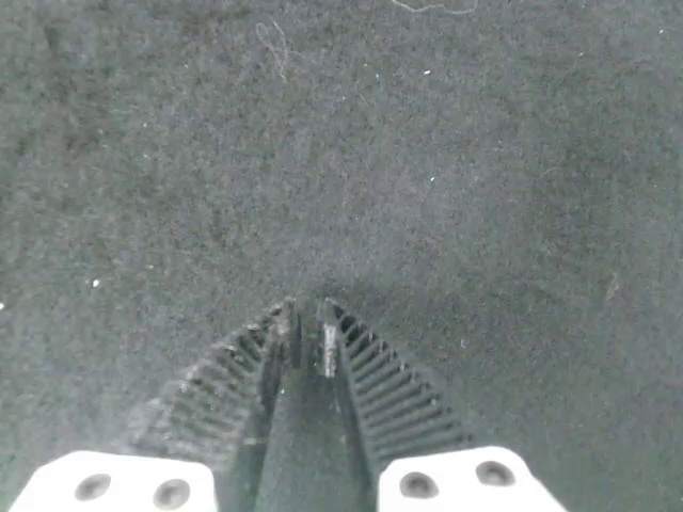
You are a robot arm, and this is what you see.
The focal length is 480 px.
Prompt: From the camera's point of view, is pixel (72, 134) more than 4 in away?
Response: yes

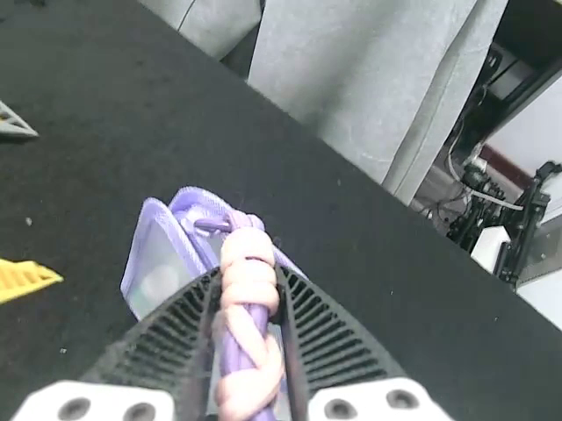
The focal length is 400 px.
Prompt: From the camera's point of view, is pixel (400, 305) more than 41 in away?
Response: no

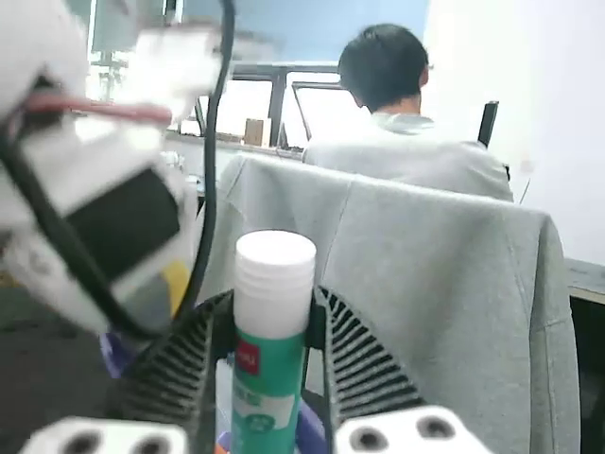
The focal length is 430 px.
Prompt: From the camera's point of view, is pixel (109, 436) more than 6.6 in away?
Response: no

